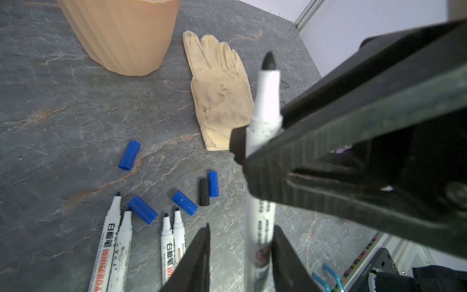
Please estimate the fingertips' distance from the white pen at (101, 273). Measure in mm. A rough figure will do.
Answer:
156 mm
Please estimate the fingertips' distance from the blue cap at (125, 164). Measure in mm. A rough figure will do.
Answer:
171 mm
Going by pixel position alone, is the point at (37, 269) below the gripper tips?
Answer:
yes
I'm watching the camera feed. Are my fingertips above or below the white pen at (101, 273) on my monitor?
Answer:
above
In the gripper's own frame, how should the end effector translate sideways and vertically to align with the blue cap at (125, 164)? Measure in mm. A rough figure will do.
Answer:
132 mm to the left, 22 mm down
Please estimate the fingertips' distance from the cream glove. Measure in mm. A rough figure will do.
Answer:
265 mm
